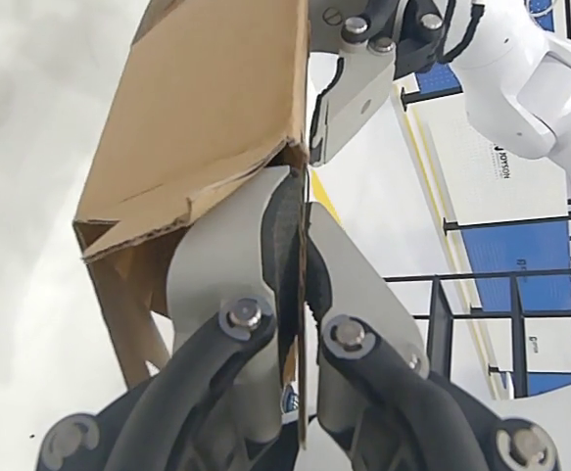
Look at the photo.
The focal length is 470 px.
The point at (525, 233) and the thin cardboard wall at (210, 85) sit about 4406 mm from each other.
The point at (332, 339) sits 87 mm from the camera.
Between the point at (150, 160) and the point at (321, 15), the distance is 99 mm.
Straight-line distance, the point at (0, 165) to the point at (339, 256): 247 mm.
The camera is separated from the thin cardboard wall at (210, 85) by 135 mm.
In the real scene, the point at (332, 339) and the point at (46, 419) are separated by 271 mm, point to point.
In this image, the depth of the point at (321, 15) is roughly 182 mm.
